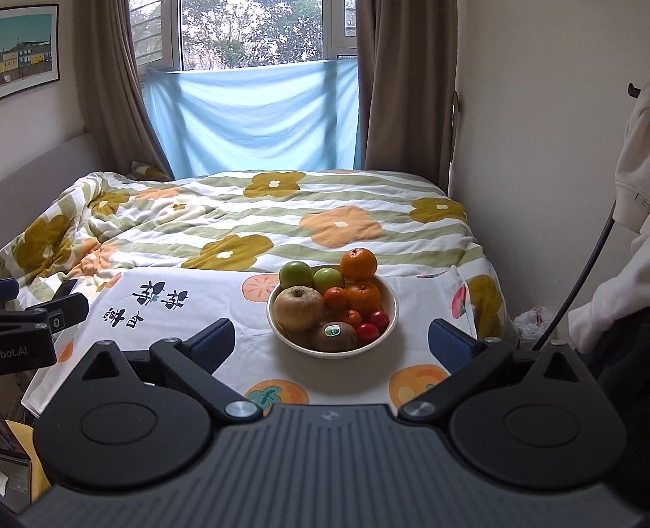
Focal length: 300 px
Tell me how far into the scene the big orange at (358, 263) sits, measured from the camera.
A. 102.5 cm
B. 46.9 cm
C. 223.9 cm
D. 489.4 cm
B

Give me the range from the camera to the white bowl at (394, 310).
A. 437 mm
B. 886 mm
A

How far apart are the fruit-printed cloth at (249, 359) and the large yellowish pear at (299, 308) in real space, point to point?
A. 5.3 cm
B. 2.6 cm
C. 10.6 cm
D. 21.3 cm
C

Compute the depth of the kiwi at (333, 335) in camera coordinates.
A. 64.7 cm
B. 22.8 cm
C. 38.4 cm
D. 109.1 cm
C

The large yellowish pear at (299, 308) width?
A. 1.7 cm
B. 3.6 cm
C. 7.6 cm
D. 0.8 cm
C

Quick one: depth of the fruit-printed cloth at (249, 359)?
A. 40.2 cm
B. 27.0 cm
A

